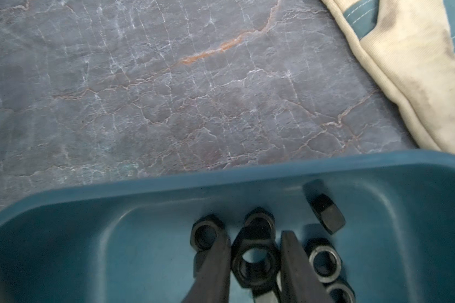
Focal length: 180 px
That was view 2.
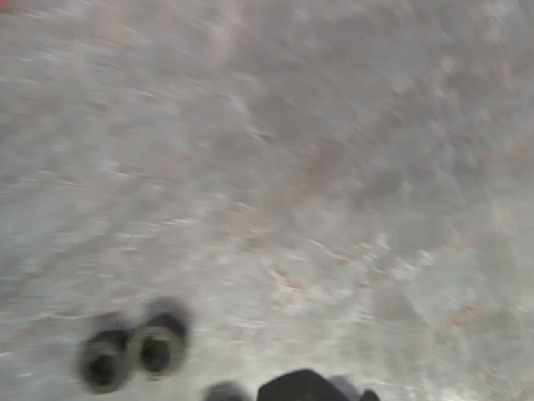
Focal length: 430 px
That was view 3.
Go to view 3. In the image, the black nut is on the left.
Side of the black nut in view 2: right.
